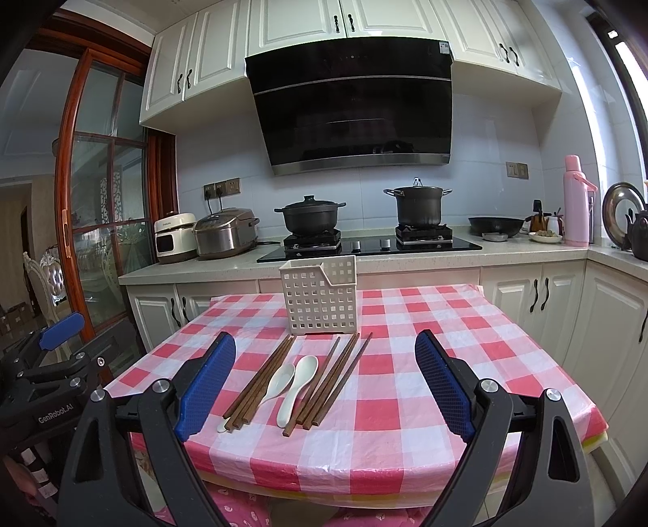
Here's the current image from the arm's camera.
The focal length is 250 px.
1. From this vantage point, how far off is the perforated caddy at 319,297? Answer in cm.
Along the camera's viewing axis, the perforated caddy at 319,297 is 48.8 centimetres out.
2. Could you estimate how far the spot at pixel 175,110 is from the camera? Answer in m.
The spot at pixel 175,110 lies at roughly 0.972 metres from the camera.
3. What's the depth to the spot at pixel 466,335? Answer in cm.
From the lens, the spot at pixel 466,335 is about 42.1 centimetres away.
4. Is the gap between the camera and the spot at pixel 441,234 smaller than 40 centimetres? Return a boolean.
false
